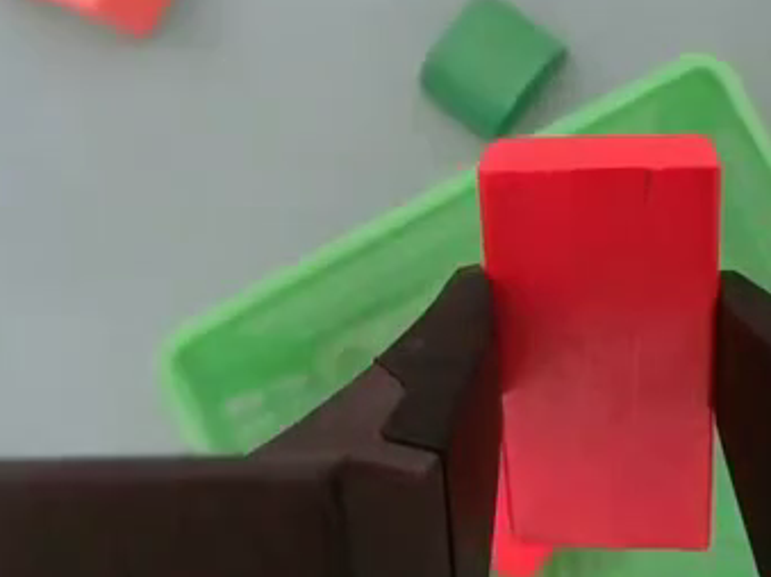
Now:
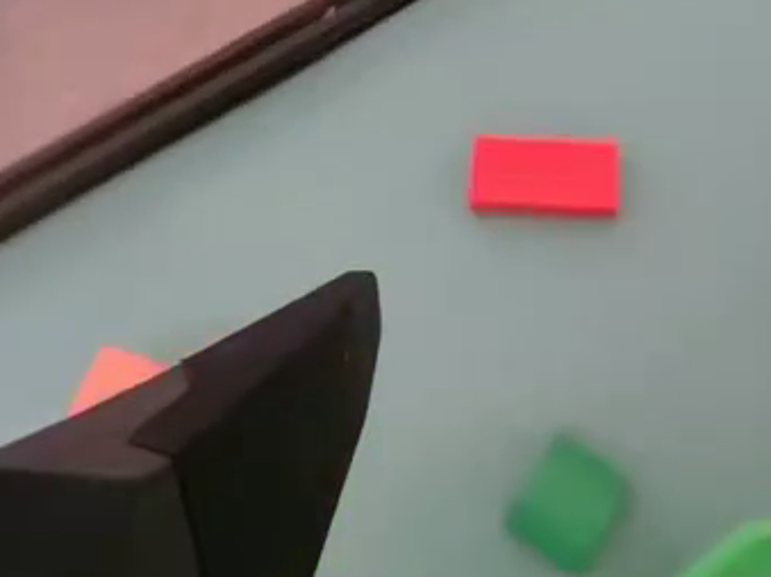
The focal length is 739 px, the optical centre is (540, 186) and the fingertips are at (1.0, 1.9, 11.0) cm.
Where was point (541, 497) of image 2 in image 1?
[457, 49]
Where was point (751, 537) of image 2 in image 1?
[684, 67]
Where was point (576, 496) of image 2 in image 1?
[497, 52]
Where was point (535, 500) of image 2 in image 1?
[450, 53]
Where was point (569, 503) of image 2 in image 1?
[492, 59]
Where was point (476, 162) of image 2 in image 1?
out of view
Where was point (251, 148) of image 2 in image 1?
out of view
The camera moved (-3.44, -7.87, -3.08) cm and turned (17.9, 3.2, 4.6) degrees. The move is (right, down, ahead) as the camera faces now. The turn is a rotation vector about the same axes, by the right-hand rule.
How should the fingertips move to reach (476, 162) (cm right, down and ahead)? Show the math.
Same point in image 1: out of view, so can't triangulate
Depth by eye ~ 30.3 cm
Right of the camera = (x - centre x) * depth / focal length = (476 - 540) * 30.3 / 739 = -2.6 cm
Down from the camera = (y - centre y) * depth / focal length = (162 - 186) * 30.3 / 739 = -1.0 cm
Offset = (right, down, depth) - fingertips = (-2.6, -1.0, 30.3) - (1.0, 1.9, 11.0) = (-3.6, -2.9, 19.3) cm
Between the fingers? no
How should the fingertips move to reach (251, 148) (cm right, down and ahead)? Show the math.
Same point in image 1: out of view, so can't triangulate
Depth by eye ~ 32.0 cm
Right of the camera = (x - centre x) * depth / focal length = (251 - 540) * 32.0 / 739 = -12.5 cm
Down from the camera = (y - centre y) * depth / focal length = (148 - 186) * 32.0 / 739 = -1.6 cm
Offset = (right, down, depth) - fingertips = (-12.5, -1.6, 32.0) - (1.0, 1.9, 11.0) = (-13.5, -3.5, 21.0) cm
Between the fingers? no
